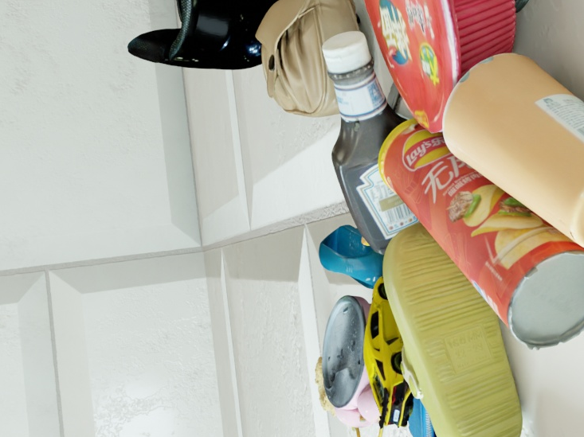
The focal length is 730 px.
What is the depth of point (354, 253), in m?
0.764
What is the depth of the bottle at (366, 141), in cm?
62.0
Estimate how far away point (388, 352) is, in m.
0.649
